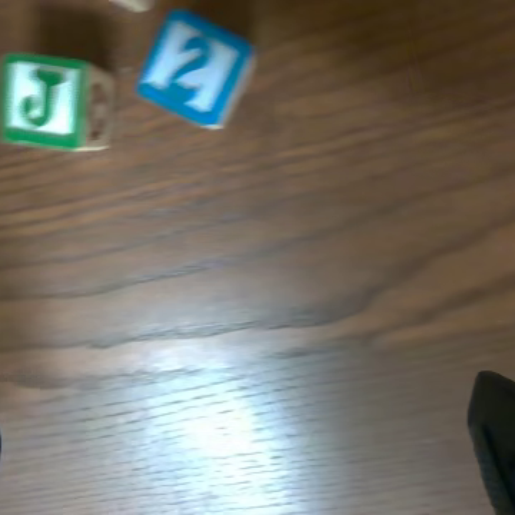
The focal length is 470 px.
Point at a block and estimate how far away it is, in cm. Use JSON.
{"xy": [199, 66], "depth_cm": 15.3}
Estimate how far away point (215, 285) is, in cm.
20.3
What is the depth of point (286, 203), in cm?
19.2
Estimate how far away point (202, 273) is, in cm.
20.2
